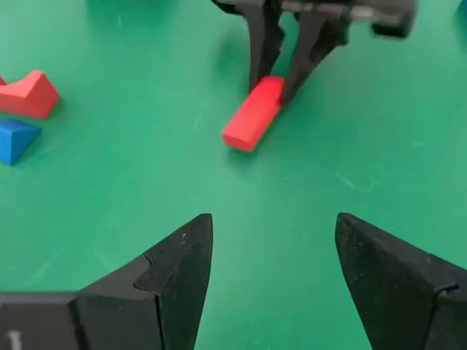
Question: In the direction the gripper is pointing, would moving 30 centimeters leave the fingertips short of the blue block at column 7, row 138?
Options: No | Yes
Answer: No

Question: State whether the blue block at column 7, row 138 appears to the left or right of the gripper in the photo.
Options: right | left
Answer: left

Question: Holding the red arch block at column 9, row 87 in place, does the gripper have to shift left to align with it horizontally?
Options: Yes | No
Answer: Yes

